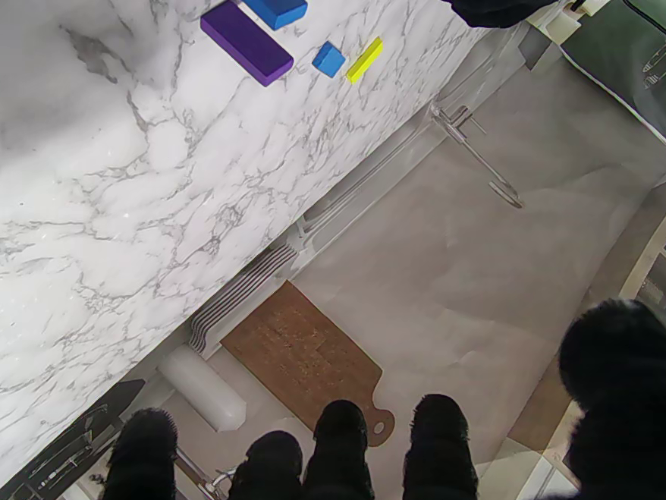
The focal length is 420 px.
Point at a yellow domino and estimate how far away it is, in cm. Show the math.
Position in the image: (372, 51)
Opposite edges: (348, 80), (381, 41)
Span in pixels = √((381 - 348)² + (80 - 41)²) = 51 px
Actual span ≈ 4.8 cm
Depth = focal length · actual span / span in pixels = 420 · 4.8 / 51 = 39.5 cm
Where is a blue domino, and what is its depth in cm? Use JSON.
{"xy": [328, 61], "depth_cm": 33.3}
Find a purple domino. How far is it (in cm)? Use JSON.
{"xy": [227, 25], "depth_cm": 19.6}
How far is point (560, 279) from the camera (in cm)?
89.0
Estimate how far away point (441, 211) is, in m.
0.88
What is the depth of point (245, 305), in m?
0.72
